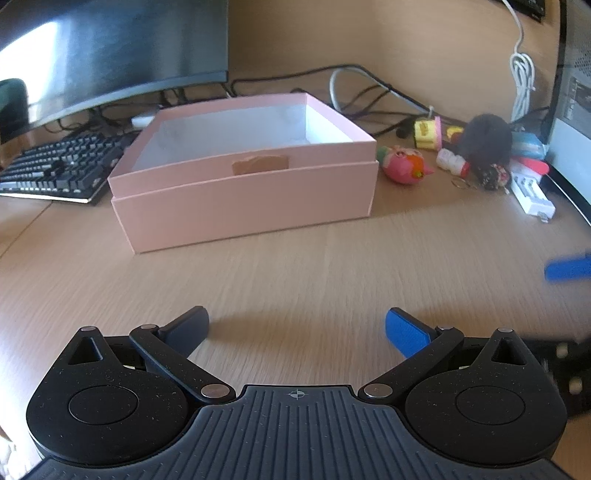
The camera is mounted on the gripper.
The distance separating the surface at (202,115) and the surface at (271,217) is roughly 20.2 centimetres.
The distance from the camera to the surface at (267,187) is 19.0 centimetres.
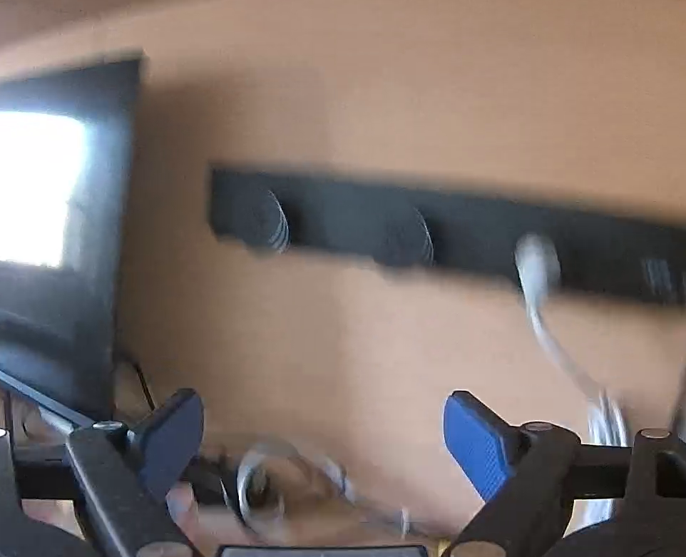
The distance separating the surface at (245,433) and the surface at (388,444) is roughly 17.9 centimetres.
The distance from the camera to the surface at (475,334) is 47.4 centimetres.
